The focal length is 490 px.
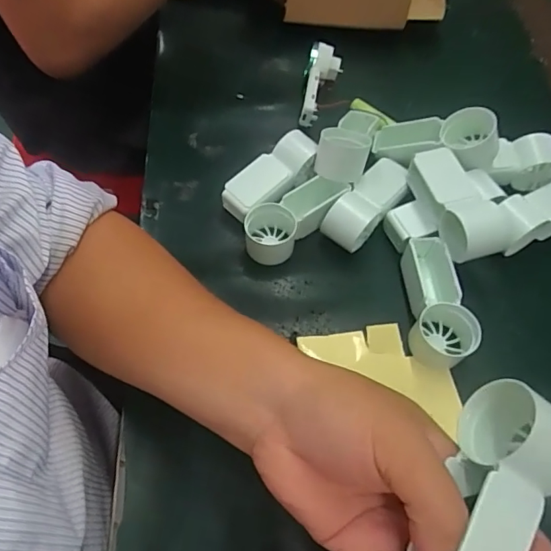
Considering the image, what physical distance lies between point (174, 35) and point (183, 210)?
0.786ft

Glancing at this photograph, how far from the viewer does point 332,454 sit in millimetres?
214

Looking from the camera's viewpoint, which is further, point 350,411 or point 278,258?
point 278,258

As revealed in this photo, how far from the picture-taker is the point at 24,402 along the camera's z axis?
0.259m

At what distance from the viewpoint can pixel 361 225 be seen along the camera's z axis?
37.9 centimetres

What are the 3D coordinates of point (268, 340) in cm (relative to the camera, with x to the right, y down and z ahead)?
(-0.4, 3.5, 26.5)

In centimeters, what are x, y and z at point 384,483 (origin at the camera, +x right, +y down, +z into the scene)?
(4.3, 8.5, 20.6)

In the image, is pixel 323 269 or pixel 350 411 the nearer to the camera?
pixel 350 411

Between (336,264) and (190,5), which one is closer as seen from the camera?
(336,264)

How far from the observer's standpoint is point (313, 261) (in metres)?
0.406

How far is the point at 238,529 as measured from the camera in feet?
1.003

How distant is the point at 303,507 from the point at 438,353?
7.15 inches

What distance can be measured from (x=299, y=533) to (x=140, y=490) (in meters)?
0.103

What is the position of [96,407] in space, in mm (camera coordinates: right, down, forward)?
(-177, 130, 471)

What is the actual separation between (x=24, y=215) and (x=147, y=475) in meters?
0.183

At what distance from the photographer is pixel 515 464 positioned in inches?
8.31

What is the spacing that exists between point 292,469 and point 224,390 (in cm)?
5.0

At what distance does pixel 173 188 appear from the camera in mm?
432

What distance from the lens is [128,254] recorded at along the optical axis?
320 mm

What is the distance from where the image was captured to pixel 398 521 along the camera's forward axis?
0.229m

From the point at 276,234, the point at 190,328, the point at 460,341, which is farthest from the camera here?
the point at 276,234

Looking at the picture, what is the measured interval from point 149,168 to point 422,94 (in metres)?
0.409

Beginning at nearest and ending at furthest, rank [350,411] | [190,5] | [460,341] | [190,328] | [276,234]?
[350,411], [190,328], [460,341], [276,234], [190,5]
